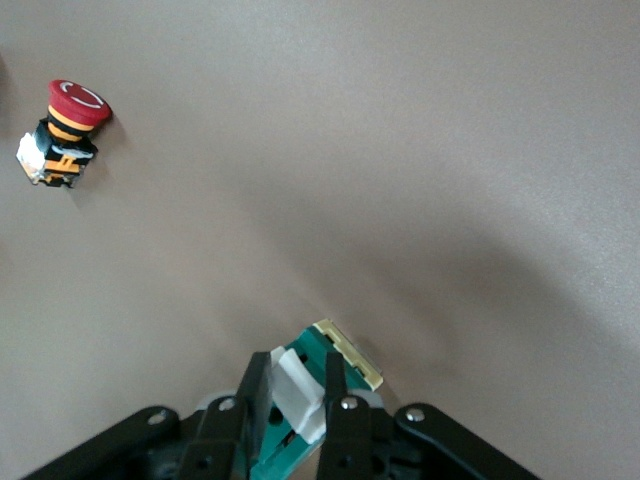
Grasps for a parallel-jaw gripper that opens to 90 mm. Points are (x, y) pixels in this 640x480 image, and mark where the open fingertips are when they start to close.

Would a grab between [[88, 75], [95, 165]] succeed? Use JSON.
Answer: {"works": true}

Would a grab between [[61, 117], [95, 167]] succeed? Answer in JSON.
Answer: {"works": true}

